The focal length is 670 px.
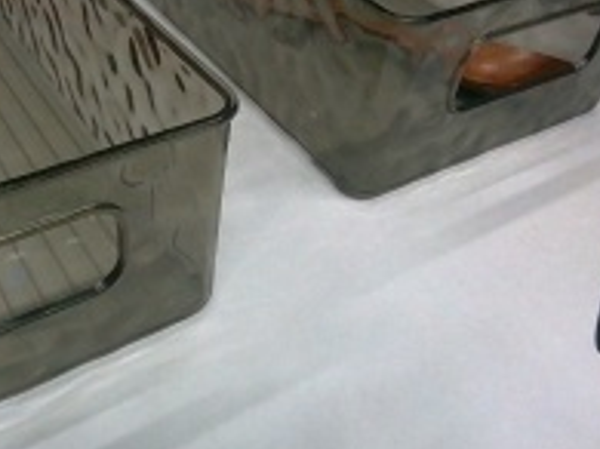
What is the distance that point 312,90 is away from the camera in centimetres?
25.8

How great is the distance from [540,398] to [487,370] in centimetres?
1.6

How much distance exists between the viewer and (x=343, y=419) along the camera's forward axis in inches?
7.71

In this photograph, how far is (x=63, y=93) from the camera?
275 mm

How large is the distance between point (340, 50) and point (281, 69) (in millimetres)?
40

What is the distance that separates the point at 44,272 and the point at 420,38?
0.462 ft

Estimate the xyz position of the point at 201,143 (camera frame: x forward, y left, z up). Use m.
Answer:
(0.161, 0.024, 0.020)

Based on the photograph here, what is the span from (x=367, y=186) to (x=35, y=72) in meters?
0.157

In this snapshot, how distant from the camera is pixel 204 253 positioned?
0.193 metres

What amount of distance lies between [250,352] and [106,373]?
0.145 ft

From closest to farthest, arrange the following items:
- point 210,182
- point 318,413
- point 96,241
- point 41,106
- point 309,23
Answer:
point 210,182 < point 318,413 < point 96,241 < point 309,23 < point 41,106

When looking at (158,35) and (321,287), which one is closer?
(158,35)

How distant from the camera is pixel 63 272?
210 mm

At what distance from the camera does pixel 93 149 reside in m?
0.257

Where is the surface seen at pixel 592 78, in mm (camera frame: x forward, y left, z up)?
(307, -125, 64)

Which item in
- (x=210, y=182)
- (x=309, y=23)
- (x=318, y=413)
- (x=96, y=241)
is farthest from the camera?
(x=309, y=23)

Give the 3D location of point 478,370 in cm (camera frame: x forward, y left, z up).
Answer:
(21.6, -5.3, -4.4)

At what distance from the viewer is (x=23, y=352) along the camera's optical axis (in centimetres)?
17.1

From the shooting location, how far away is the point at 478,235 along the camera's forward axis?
10.19 inches

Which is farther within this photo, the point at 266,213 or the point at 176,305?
the point at 266,213

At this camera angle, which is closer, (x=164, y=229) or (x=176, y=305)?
(x=164, y=229)

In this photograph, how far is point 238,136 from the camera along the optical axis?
0.280 metres
